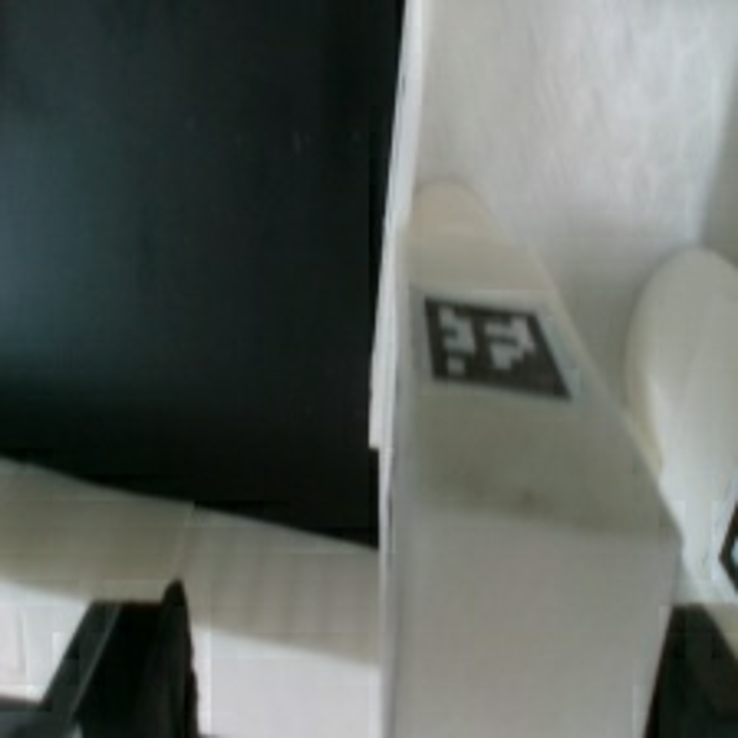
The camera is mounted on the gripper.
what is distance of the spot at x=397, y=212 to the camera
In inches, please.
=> That's 5.3 inches.
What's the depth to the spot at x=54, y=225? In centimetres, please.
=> Its depth is about 14.1 centimetres.
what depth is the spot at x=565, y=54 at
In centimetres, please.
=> 12.7 centimetres, roughly.
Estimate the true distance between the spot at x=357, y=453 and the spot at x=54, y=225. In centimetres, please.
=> Looks like 9.0 centimetres.
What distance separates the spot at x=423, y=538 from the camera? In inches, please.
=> That's 2.2 inches.
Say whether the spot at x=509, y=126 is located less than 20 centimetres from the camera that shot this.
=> Yes
